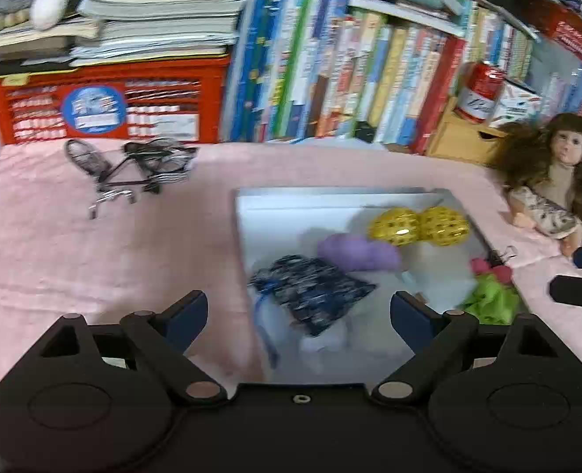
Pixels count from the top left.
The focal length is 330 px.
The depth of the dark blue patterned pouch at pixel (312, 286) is 24.8 centimetres.
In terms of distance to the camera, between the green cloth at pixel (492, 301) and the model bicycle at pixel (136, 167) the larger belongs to the model bicycle.
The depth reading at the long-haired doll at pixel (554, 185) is 43.8 centimetres.
